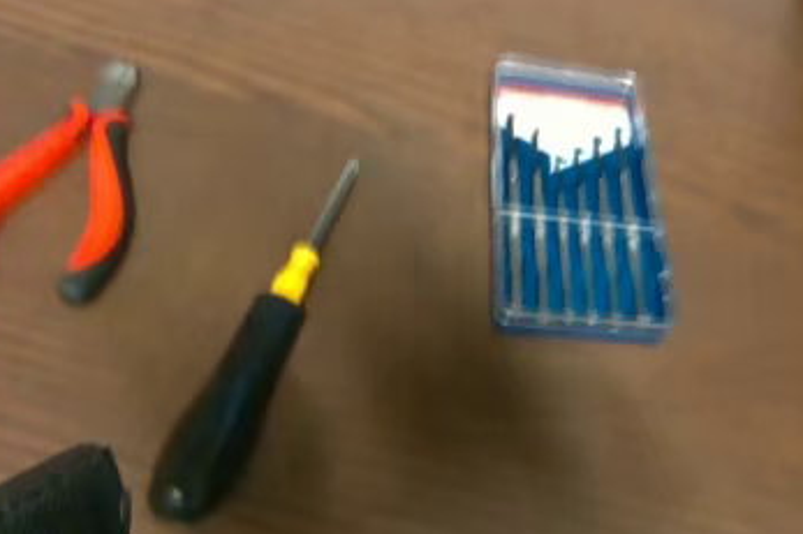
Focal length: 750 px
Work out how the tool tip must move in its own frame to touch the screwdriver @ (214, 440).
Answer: left: 85 mm / down: 86 mm / forward: 104 mm
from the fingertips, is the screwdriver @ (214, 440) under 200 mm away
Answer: yes
